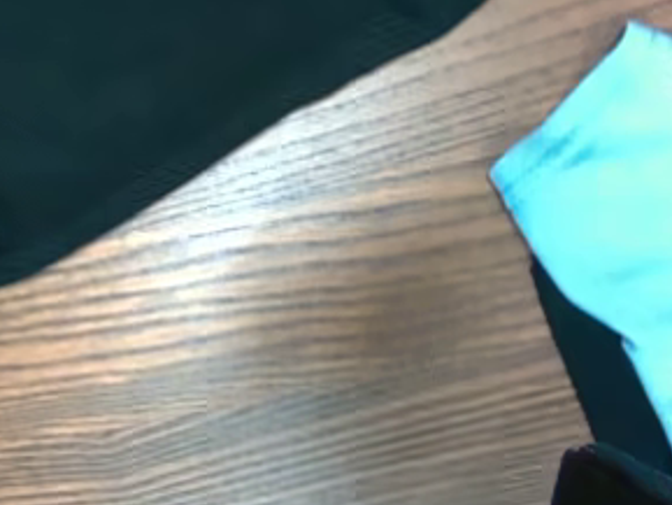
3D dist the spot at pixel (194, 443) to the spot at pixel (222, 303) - 5.6 centimeters
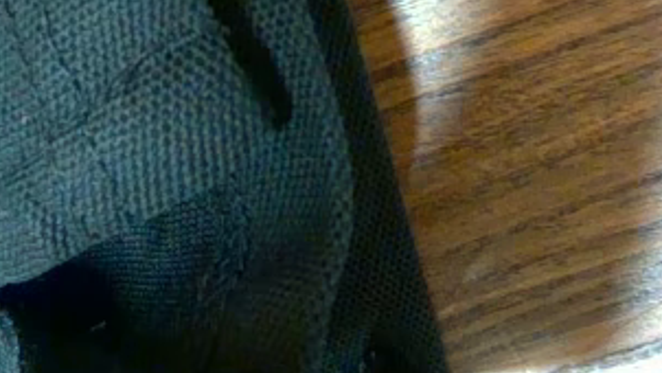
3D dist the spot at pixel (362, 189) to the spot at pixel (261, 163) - 1.4 centimeters
